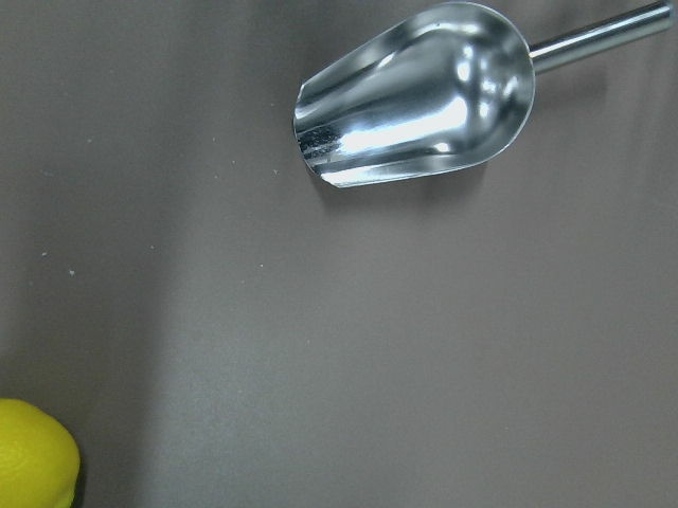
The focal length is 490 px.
1. Would you say the metal scoop located at <418, 95> lies more than 0.1 m from where the camera is?
Options: Yes | No
Yes
2. Please give distance of the spot at <71, 108> from the metal scoop located at <418, 95>.
Options: 0.216 m | 0.385 m
0.216 m
3. Does the gap between the lens and the spot at <400, 225> exceed 0.7 m?
Options: No | Yes
No
4. Distance of the spot at <626, 451> from camera < 0.59 m?
Options: No | Yes
Yes
5. So how far away from us is the spot at <634, 467> in this picture?
Options: 0.125 m | 0.071 m | 0.391 m | 0.221 m
0.391 m
6. Estimate the distance from the camera to the spot at <340, 414>.
Options: 0.348 m | 0.220 m | 0.139 m
0.348 m
7. Which is at less depth: the spot at <564, 56> or the spot at <470, 280>?
Options: the spot at <564, 56> | the spot at <470, 280>
the spot at <564, 56>
